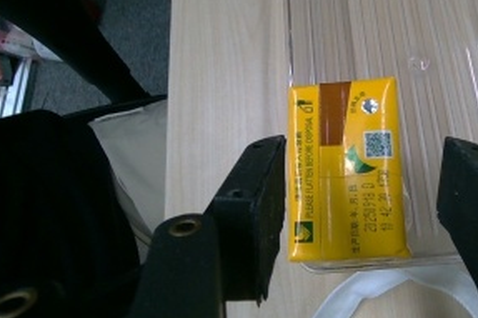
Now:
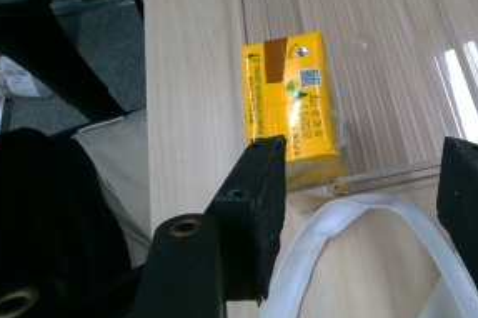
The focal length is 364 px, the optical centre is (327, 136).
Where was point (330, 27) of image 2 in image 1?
[384, 38]
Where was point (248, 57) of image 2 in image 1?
[298, 104]
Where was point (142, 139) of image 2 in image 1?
[161, 137]
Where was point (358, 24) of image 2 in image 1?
[417, 37]
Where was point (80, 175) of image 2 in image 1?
[94, 172]
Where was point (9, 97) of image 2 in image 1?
[35, 59]
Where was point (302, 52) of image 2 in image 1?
[369, 106]
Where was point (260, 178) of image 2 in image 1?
on the gripper
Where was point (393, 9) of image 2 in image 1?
[461, 22]
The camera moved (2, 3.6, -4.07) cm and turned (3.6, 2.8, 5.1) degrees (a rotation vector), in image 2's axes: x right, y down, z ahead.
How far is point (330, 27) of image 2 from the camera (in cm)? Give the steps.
In image 1: (384, 38)
Lens distortion: small
With the camera's turn undone = (384, 38) rotated by (-3.6, -2.8, -5.1) degrees = (357, 59)
Shift in y = 59 − 27 = 32 px
Pixels from centre = 59 − 136 = -77 px
Depth = (focal length × move down − pixels from centre × move ahead) ÷ shift = (364 × 3.6 − (-77) × (-4.07)) ÷ 32 = (1310.4 − 313.39) ÷ 32 = 997.01 ÷ 32 = 31.2 cm
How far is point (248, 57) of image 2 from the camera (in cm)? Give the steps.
In image 1: (298, 104)
Lens distortion: small
With the camera's turn undone = (298, 104) rotated by (-3.6, -2.8, -5.1) degrees = (278, 130)
Shift in y = 130 − 57 = 73 px
Pixels from centre = 130 − 136 = -6 px
Depth = (focal length × move down − pixels from centre × move ahead) ÷ shift = (364 × 3.6 − (-6) × (-4.07)) ÷ 73 = (1310.4 − 24.42) ÷ 73 = 1285.98 ÷ 73 = 17.6 cm
